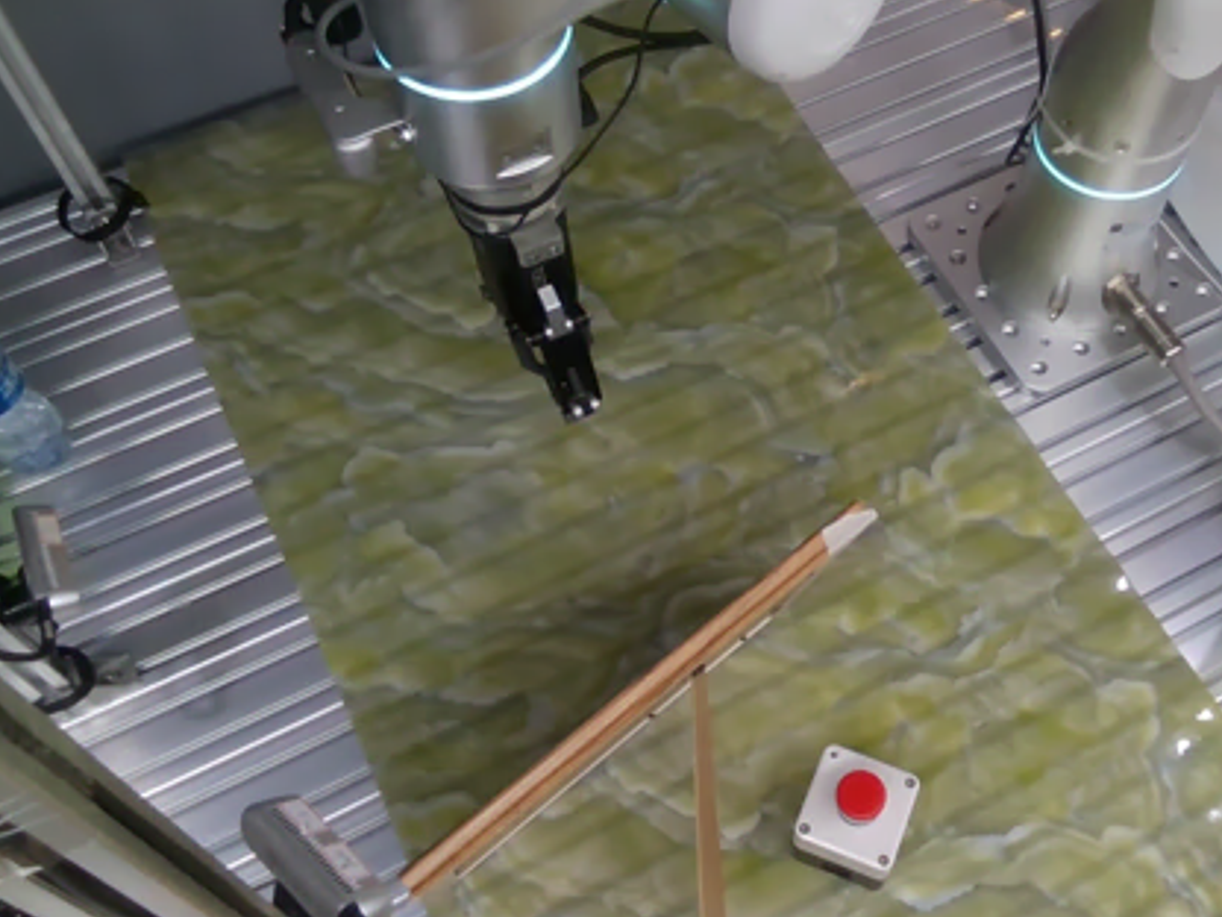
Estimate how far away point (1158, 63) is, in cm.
95.7
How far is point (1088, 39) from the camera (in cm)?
98.8
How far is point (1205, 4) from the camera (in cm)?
89.8
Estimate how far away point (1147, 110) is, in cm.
99.9
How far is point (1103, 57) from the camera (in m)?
0.981
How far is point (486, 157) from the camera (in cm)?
71.6
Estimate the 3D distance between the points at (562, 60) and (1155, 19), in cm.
43.4
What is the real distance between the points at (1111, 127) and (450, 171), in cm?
52.7
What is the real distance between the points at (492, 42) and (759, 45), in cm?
13.1
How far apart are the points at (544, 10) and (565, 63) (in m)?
0.056
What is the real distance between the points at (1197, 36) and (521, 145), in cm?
49.3
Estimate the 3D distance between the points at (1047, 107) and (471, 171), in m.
0.527
